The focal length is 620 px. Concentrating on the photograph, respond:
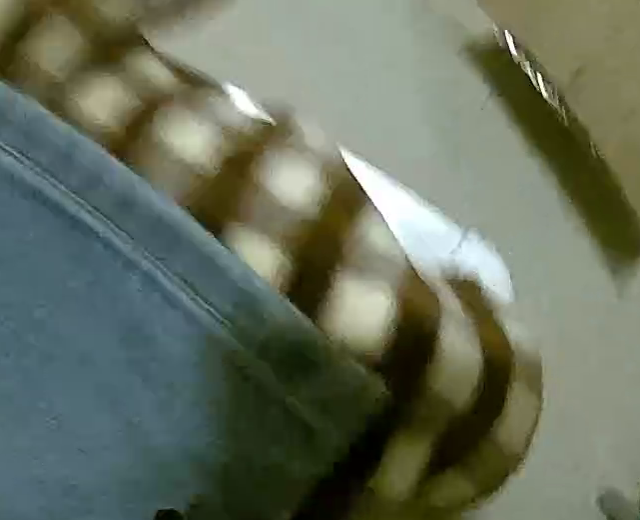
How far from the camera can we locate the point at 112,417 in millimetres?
126

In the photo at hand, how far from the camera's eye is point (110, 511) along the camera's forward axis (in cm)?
12.4

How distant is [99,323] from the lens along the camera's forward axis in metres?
0.124

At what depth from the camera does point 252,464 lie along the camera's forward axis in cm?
12.9

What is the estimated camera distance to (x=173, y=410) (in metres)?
0.127

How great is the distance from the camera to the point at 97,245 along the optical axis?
0.120 meters

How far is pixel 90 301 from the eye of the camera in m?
0.123

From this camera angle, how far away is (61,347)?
4.88 inches

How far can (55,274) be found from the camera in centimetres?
12.1
